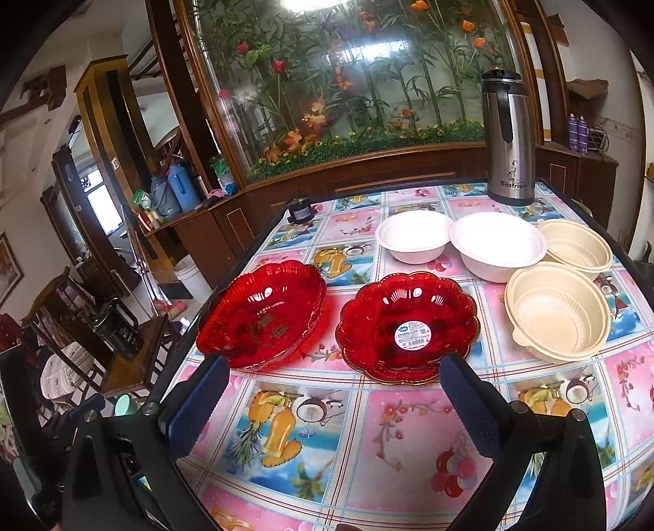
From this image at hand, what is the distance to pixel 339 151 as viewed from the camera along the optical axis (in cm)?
124.5

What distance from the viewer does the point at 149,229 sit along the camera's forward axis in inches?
62.42

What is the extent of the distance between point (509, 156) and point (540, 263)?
29.6 centimetres

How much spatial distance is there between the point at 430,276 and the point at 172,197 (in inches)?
71.66

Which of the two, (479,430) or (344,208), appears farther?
(344,208)

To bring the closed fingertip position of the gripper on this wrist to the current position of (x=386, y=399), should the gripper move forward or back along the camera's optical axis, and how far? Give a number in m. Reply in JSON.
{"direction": "forward", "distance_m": 0.101}

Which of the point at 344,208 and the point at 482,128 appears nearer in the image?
the point at 344,208

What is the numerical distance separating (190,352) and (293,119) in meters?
1.290

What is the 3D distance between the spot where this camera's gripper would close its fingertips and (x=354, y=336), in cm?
16.5

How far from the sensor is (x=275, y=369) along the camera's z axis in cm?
29.9

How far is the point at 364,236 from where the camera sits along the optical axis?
492 millimetres

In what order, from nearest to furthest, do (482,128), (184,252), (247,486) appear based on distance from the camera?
(247,486)
(482,128)
(184,252)

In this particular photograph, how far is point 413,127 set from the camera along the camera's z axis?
1100 millimetres

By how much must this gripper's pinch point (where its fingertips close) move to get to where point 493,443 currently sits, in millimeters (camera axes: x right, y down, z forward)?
(51, 16, -73)

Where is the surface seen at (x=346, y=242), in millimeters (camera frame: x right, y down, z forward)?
(26, -77, 492)

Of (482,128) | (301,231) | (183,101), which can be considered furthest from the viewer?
(183,101)

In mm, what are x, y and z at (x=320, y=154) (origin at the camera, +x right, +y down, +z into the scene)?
(-71, -700, 1268)

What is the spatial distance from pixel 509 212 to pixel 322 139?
1.117m

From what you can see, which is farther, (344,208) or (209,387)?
(344,208)

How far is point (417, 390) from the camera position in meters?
0.227

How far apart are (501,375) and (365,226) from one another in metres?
0.403

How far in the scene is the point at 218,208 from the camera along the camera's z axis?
4.591 feet

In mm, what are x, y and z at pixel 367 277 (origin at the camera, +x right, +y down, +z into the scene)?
(53, -6, 390)

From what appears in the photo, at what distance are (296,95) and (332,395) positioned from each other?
1406 millimetres

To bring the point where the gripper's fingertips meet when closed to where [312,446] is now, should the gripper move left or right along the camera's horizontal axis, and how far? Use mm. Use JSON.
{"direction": "left", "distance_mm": 21}

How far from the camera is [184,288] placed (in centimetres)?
195.8

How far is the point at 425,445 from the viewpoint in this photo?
179mm
